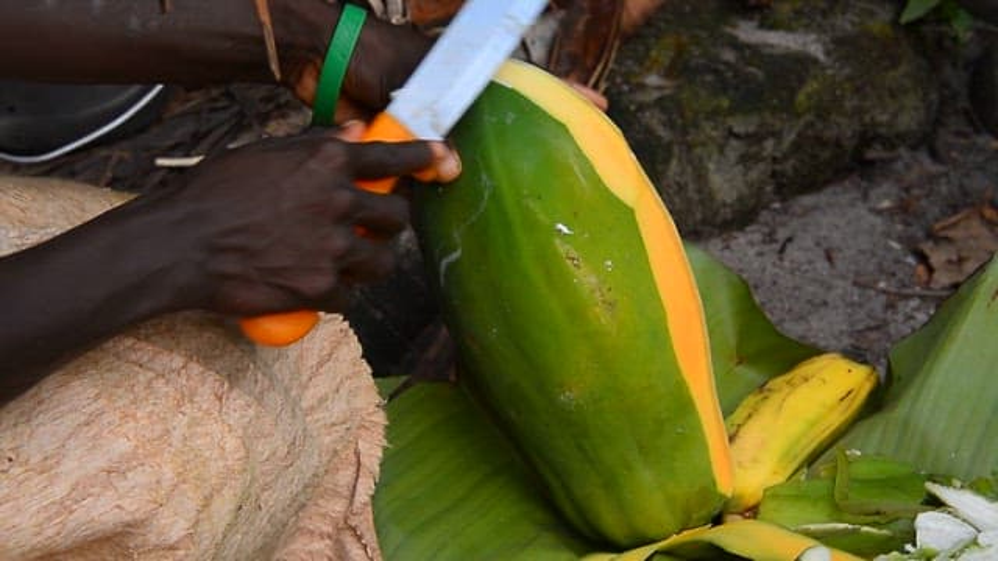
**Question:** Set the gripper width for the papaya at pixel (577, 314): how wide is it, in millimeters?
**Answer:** 152 mm

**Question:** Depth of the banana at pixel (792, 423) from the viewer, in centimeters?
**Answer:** 151.2 cm

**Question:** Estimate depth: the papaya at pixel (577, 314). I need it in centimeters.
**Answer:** 136.0 cm

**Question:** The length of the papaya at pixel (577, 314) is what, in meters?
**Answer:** 0.305 m

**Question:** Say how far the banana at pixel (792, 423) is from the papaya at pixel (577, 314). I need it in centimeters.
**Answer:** 22.9 cm

